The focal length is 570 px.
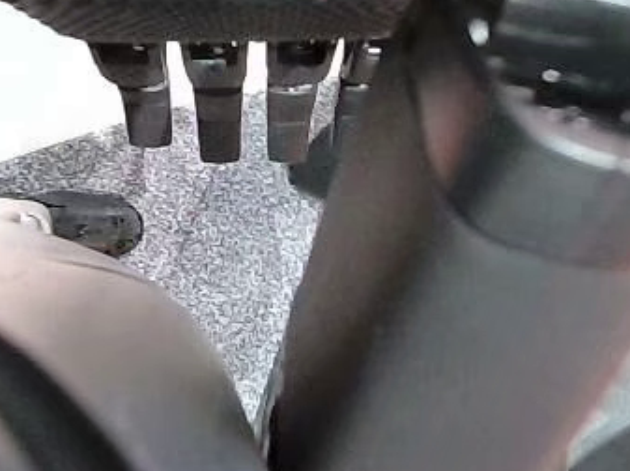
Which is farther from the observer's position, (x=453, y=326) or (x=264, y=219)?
(x=264, y=219)

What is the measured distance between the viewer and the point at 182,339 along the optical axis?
0.383 feet

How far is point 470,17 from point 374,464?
6.7cm

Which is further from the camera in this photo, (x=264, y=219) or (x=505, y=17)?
(x=264, y=219)

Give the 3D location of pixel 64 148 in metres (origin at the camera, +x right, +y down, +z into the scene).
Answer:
(-0.271, -0.092, 0.588)

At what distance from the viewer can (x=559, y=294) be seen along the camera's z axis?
0.227 feet

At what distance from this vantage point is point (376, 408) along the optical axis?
0.280 ft

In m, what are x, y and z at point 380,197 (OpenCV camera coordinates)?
(0.008, -0.005, 0.074)

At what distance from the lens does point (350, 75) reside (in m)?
0.122

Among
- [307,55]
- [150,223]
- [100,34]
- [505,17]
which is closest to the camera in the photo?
[505,17]

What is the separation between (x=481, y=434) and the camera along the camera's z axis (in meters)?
0.085

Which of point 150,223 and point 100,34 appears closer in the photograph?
point 100,34

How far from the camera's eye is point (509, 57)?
0.060 meters

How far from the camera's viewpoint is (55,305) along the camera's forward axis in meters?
0.092

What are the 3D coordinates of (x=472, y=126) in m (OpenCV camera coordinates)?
(0.017, -0.012, 0.061)

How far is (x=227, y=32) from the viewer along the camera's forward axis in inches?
3.10

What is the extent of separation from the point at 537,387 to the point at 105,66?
0.099m

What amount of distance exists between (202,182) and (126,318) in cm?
55.2

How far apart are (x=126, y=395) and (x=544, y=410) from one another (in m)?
0.060

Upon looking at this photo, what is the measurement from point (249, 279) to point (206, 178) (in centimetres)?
12.9

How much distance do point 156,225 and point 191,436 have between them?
1.824ft

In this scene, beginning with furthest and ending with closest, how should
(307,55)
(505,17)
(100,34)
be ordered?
(307,55)
(100,34)
(505,17)

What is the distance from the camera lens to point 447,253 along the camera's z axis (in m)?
0.069
